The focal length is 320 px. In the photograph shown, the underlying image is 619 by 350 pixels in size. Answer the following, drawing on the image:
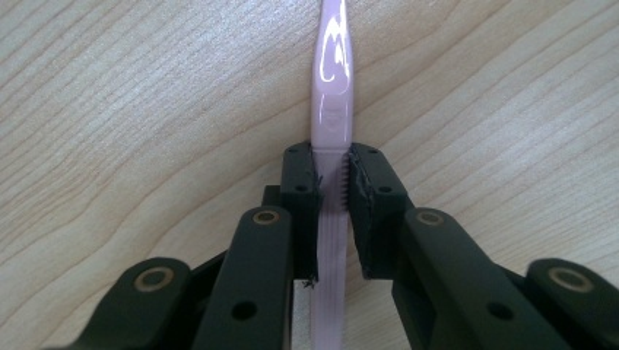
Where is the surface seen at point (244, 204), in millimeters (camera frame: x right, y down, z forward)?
(-23, 10, 112)

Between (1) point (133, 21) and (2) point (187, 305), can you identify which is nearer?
(2) point (187, 305)

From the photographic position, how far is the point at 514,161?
4.41 inches

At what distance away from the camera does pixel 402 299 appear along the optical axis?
3.02 inches

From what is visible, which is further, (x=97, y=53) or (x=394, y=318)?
(x=394, y=318)

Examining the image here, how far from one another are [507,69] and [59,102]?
0.470ft

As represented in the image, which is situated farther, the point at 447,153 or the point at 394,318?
the point at 394,318

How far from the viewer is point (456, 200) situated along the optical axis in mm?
116

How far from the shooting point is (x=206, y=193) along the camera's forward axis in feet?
0.362

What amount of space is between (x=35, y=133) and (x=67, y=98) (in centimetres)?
1.7

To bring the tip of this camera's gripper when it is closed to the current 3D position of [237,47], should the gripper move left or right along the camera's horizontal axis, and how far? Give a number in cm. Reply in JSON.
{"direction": "left", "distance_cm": 3.2}

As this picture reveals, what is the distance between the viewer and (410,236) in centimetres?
7.1

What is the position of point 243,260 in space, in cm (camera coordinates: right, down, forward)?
(-1.3, 1.7, 6.2)

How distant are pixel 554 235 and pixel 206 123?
136 mm

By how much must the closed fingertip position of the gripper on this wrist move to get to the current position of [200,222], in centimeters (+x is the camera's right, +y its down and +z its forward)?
(-4.9, 1.5, 0.2)

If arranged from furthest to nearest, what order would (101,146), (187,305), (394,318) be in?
(394,318) → (101,146) → (187,305)

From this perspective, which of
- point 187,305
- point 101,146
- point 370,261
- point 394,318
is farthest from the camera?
point 394,318

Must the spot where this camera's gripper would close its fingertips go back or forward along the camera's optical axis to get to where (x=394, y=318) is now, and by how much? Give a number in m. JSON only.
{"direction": "forward", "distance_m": 0.019}

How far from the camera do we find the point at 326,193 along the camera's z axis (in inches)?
3.77

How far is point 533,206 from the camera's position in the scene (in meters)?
0.118

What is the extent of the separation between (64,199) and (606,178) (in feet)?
0.637

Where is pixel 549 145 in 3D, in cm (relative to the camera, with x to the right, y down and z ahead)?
(8.5, -1.1, 11.1)

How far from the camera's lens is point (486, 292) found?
0.054 meters

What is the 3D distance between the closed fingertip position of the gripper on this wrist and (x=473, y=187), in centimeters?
5.0

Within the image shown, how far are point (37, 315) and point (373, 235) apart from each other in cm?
13.5

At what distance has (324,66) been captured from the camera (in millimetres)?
87
